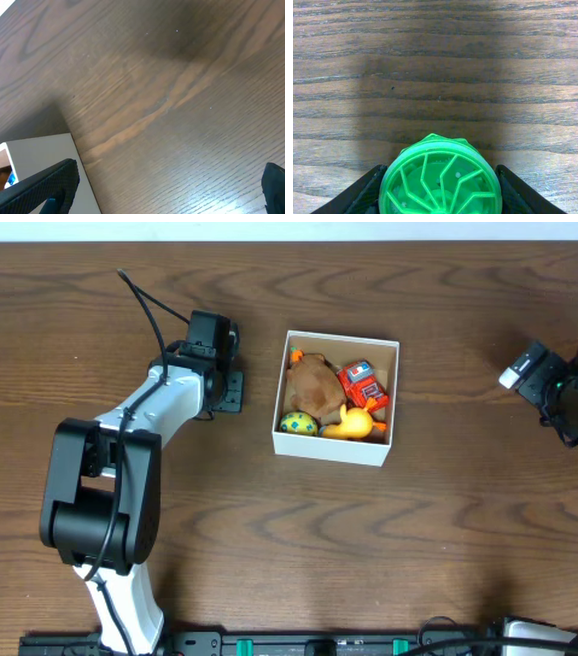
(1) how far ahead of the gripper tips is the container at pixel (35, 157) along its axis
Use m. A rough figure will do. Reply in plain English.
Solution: Roughly 0.12 metres.
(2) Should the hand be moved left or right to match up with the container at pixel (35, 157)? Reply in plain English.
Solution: Going by the photo, left.
